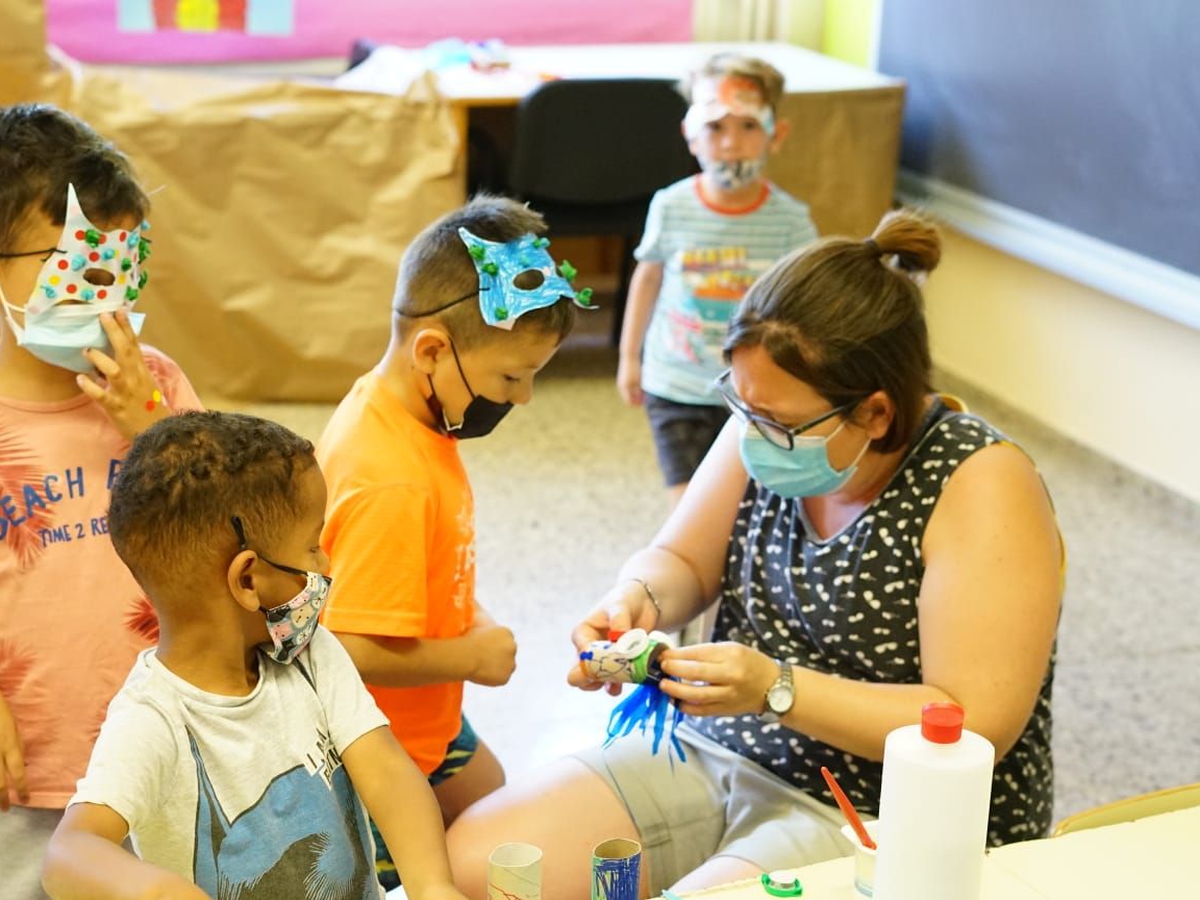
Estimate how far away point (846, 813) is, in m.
1.453
